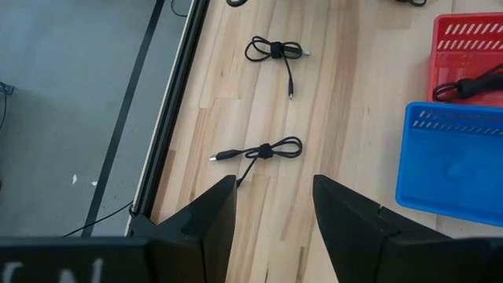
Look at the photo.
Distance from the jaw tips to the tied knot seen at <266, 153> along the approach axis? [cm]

24.0

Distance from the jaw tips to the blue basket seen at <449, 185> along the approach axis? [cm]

16.7

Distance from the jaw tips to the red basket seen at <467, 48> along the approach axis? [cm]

24.0

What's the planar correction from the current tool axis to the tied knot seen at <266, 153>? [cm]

right by 0.7 / down by 8.1

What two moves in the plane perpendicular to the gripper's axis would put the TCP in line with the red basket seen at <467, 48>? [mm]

right by 255 / up by 60

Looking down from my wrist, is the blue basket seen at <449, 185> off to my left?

No

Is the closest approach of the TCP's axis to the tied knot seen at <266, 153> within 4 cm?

No

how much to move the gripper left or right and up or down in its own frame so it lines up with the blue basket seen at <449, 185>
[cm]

right by 22.1 / down by 9.1

